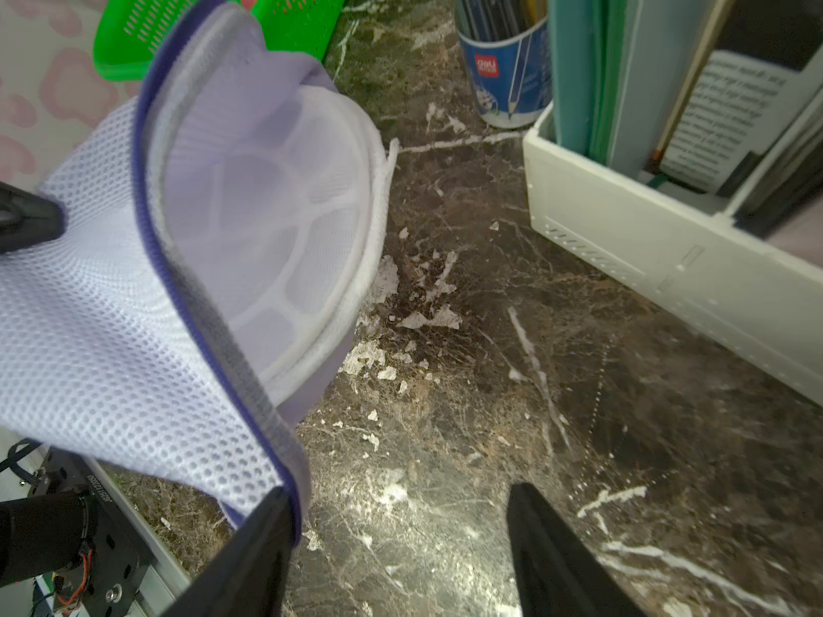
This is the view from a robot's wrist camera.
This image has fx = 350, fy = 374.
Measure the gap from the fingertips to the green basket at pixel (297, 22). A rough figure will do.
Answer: Around 37 centimeters.
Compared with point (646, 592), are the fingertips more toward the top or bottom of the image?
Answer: Top.
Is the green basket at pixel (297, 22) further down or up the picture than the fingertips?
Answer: Up.
